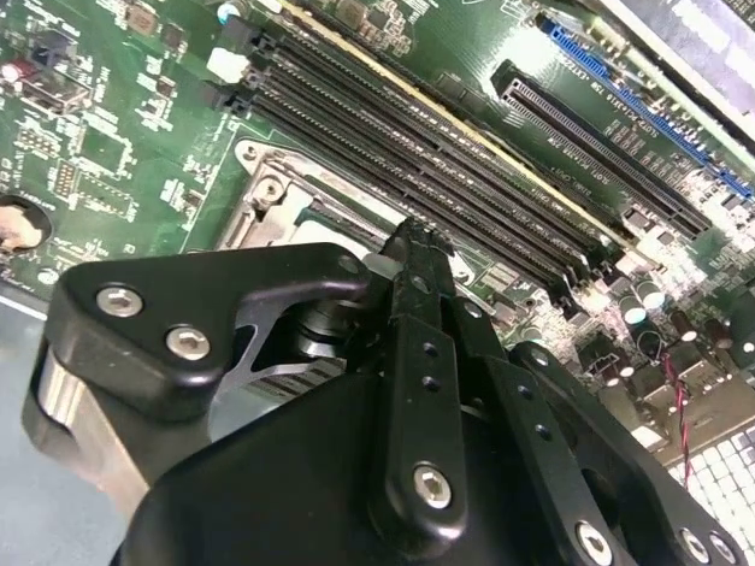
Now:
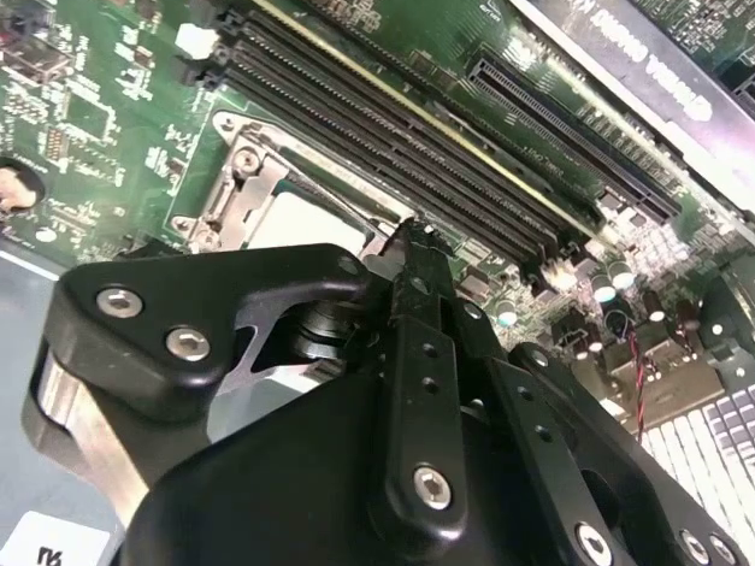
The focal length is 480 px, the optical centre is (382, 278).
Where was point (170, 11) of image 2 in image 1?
[196, 40]
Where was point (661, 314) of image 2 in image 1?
[694, 334]
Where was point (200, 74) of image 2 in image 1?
[229, 99]
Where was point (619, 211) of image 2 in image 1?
[647, 229]
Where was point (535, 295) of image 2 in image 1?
[567, 318]
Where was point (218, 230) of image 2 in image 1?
hidden
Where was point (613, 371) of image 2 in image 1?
[646, 397]
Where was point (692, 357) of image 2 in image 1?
[727, 377]
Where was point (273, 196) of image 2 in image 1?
[296, 226]
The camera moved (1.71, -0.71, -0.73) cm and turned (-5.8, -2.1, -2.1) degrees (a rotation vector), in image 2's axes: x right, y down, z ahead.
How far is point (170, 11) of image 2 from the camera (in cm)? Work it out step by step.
Match in image 1: (196, 40)
Lens distortion: small
Corrected for the turn = (196, 40) rotated by (5.8, 2.1, 2.1) degrees = (216, -27)
Parallax in x = 216 − 170 = 46 px
Pixels from centre = 216 − 382 = -166 px
Depth = (focal length × move right − pixels from centre × move ahead) / parallax = (480 × 1.71 − (-166) × (-0.73)) / 46 = (820.8 − 121.18) / 46 = 699.62 / 46 = 15.2 cm
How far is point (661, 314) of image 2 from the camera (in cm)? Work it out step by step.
Match in image 1: (694, 334)
Lens distortion: small
Corrected for the turn = (694, 334) rotated by (5.8, 2.1, 2.1) degrees = (716, 298)
Parallax in x = 716 − 661 = 55 px
Pixels from centre = 716 − 382 = 334 px
Depth = (focal length × move right − pixels from centre × move ahead) / parallax = (480 × 1.71 − 334 × (-0.73)) / 55 = (820.8 − (-243.82)) / 55 = 1064.62 / 55 = 19.4 cm
